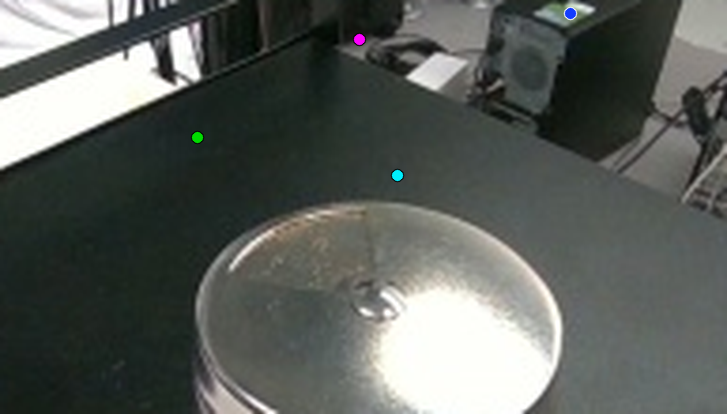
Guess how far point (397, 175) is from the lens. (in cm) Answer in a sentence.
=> The range from the camera to point (397, 175) is 25.2 centimetres.
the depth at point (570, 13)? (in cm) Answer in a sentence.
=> Along the camera's viewing axis, point (570, 13) is 151.4 centimetres out.
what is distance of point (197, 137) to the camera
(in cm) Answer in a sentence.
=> Point (197, 137) sits 26.3 centimetres from the camera.
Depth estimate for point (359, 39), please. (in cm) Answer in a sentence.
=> Measured from the camera, point (359, 39) is 213.8 centimetres away.
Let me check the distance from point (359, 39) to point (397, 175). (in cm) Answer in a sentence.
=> Point (359, 39) and point (397, 175) sit about 193.1 centimetres from each other.
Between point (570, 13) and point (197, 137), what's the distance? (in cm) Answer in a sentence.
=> The Euclidean distance from point (570, 13) to point (197, 137) measures 135.2 centimetres.
